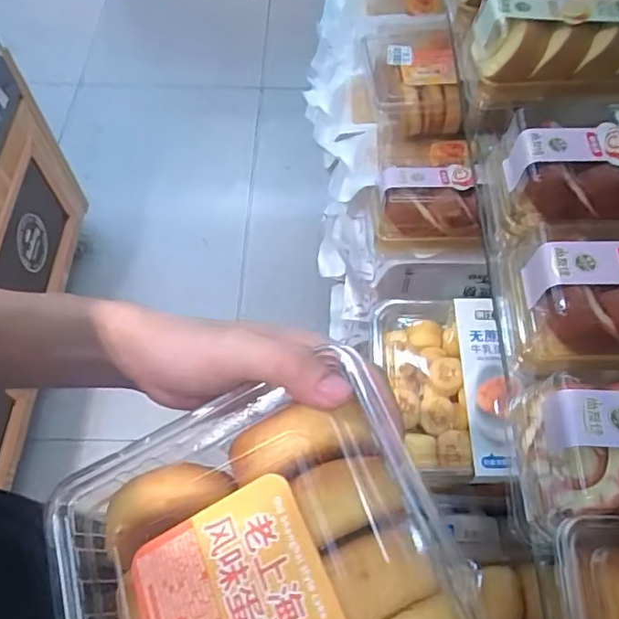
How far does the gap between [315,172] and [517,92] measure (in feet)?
3.62

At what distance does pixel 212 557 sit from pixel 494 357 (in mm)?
359

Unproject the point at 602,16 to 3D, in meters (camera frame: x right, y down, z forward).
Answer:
(0.281, -0.280, 0.540)

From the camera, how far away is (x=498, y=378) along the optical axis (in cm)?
49.6

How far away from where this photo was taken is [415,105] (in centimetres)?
68.4

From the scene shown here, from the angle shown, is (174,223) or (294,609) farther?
(174,223)

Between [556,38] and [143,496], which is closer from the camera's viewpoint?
[143,496]

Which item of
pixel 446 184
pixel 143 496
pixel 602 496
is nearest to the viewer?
pixel 143 496

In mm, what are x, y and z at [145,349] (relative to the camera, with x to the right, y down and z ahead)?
(-74, 18, 264)

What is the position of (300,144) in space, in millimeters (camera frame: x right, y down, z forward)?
(-25, -473, 1656)

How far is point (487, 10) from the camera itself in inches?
22.71

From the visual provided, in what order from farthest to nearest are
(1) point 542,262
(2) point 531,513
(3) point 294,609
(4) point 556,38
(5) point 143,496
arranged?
(4) point 556,38
(1) point 542,262
(2) point 531,513
(5) point 143,496
(3) point 294,609

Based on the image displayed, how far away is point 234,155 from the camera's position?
5.690 feet

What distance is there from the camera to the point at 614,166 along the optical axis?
0.45m

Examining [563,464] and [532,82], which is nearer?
[563,464]

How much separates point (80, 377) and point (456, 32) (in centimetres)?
57.9

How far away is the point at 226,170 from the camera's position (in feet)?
5.58

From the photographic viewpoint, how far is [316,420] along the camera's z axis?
23.5 centimetres

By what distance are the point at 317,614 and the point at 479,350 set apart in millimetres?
356

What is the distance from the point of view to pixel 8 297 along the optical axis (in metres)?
0.30

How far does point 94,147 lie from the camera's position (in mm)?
1734

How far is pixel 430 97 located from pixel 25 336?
554 millimetres

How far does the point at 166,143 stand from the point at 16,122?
591 mm
